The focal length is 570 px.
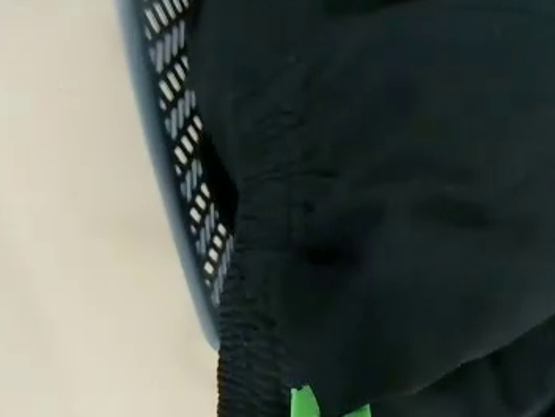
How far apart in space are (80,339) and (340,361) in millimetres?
447

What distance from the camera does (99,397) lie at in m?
0.561

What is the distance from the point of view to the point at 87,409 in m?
0.575

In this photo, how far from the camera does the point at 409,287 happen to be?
126mm

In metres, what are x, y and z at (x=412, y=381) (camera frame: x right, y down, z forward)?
(0.030, 0.038, 0.121)

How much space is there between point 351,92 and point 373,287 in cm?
5.2

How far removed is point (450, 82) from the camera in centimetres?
13.4

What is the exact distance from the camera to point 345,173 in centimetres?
14.3

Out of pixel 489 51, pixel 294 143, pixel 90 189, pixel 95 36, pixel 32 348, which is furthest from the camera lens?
pixel 32 348

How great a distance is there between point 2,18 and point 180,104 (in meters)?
0.178

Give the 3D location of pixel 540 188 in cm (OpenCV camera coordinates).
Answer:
(6.2, -0.6, 12.6)

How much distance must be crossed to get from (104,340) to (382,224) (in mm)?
438

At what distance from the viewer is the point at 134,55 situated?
233mm

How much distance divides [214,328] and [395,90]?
21.8 cm

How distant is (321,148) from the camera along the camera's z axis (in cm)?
14.9

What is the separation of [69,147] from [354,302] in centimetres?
32.9

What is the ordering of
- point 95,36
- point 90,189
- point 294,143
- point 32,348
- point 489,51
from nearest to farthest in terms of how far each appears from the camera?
point 489,51
point 294,143
point 95,36
point 90,189
point 32,348

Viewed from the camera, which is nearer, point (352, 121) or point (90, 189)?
point (352, 121)

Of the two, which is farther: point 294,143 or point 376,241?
point 294,143

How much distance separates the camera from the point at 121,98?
1.246ft

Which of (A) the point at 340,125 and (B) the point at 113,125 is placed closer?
(A) the point at 340,125

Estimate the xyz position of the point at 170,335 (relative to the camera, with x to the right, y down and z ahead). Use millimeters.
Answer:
(-98, 112, 501)

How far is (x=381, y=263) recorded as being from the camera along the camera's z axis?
5.12 inches
